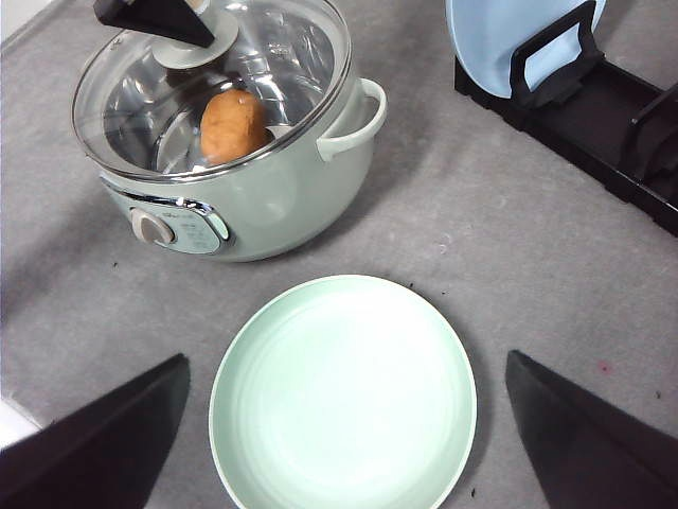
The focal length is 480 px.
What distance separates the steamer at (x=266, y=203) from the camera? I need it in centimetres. 36.8cm
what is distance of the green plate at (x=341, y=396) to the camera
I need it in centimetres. 37.3cm
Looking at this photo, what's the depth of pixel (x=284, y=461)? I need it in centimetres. 35.6cm
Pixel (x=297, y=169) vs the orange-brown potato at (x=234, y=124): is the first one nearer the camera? yes
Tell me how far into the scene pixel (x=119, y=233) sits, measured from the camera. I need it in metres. 0.505m
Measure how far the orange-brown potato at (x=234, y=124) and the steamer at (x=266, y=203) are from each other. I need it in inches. 3.8in
